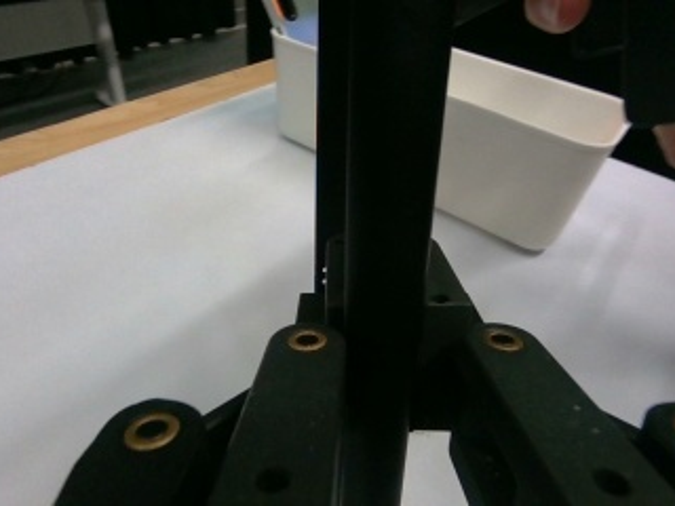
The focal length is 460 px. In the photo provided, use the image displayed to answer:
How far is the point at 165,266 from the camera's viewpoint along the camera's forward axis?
0.30 m

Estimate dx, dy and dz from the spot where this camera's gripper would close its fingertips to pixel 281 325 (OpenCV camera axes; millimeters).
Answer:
(-42, 35, 157)

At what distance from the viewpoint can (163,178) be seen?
372 mm

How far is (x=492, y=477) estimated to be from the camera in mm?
68

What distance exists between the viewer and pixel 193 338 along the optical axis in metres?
0.26

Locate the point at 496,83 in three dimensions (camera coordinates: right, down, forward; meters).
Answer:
(0.131, -0.140, 0.378)

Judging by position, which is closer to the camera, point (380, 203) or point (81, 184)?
point (380, 203)

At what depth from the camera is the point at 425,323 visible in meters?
0.08

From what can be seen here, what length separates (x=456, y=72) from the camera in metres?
0.39

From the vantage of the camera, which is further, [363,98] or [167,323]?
[167,323]

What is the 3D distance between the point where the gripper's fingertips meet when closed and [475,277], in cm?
22.3

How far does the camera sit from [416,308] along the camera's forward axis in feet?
0.24

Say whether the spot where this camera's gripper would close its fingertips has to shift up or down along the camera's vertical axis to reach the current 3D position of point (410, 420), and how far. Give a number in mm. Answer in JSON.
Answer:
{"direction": "down", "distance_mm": 23}

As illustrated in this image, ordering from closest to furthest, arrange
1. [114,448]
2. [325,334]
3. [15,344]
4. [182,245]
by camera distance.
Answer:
1. [114,448]
2. [325,334]
3. [15,344]
4. [182,245]

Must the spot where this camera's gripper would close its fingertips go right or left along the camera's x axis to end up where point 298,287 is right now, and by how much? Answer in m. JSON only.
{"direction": "left", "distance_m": 0.034}

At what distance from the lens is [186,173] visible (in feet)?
1.24

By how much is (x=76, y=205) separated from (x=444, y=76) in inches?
13.56

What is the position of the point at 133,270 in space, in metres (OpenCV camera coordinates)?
(-0.130, 0.011, 0.292)

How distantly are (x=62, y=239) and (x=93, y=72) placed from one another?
202.9cm

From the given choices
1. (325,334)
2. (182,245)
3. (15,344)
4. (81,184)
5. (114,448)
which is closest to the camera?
(114,448)

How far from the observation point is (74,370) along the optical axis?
0.773 feet

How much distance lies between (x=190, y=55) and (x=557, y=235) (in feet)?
7.65

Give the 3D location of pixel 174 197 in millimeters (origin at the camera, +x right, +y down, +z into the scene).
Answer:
(-127, -43, 354)

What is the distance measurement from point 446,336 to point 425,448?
0.17 m

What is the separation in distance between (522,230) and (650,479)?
0.30 metres

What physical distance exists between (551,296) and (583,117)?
149 millimetres

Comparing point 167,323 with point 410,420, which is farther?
point 167,323
